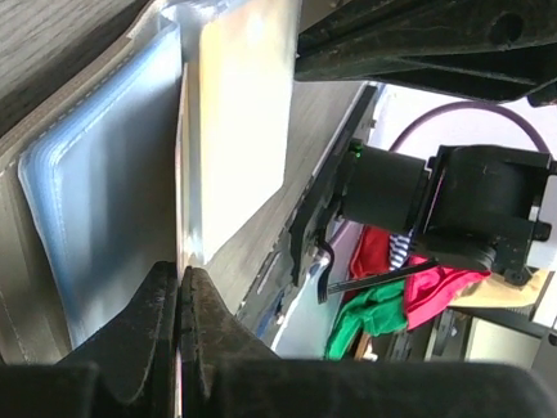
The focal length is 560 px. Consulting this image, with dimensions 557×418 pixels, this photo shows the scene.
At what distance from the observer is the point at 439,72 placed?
0.209m

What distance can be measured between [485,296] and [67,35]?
1.586 m

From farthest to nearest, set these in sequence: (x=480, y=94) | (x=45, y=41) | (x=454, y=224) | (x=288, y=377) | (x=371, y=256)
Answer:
(x=371, y=256), (x=454, y=224), (x=480, y=94), (x=45, y=41), (x=288, y=377)

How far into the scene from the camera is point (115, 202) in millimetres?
130

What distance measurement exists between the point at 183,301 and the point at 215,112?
0.229 ft

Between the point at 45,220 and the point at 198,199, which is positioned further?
the point at 198,199

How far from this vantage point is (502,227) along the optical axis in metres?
0.397

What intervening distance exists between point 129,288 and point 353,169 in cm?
31.5

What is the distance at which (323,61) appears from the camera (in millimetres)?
200

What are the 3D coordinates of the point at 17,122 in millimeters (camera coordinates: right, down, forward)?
(-52, -17, 103)

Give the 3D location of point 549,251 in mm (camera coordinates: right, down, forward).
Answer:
(172, 27, 392)

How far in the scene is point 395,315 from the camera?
2.930 feet

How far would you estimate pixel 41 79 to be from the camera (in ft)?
0.351

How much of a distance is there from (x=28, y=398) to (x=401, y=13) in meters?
0.176

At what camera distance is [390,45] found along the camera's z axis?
0.598 feet

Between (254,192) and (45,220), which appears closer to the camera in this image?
(45,220)

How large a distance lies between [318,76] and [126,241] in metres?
0.104

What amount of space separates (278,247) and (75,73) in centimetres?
25.9

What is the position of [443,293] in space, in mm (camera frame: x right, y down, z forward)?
(243, 128, 891)

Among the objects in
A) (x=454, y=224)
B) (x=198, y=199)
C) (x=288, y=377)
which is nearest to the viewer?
(x=288, y=377)

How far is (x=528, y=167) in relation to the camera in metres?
0.409

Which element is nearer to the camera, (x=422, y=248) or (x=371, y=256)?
(x=422, y=248)

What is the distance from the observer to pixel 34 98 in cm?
10.6
